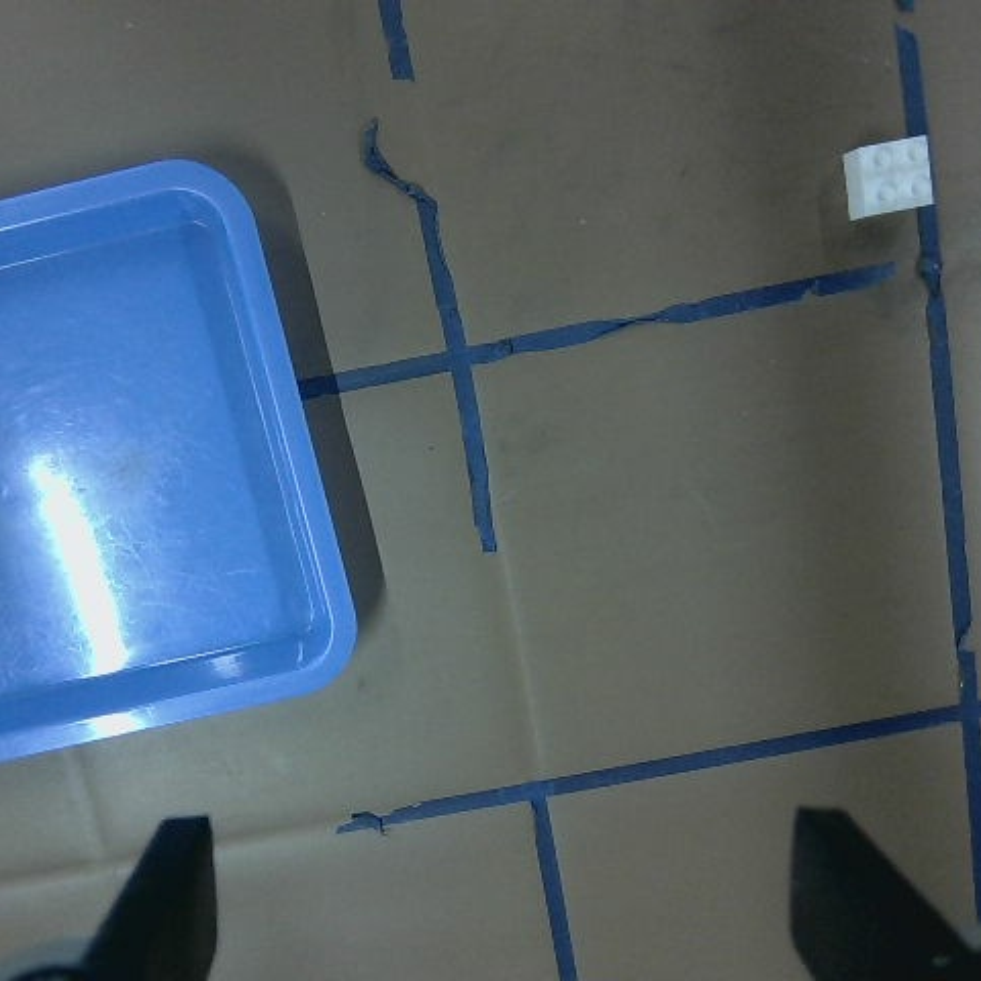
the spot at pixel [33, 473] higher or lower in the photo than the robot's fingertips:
Higher.
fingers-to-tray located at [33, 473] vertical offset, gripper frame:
1.2 inches up.
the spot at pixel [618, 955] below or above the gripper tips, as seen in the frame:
Below.
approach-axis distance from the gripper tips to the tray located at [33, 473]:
13.1 inches.
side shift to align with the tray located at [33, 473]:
8.5 inches to the left.
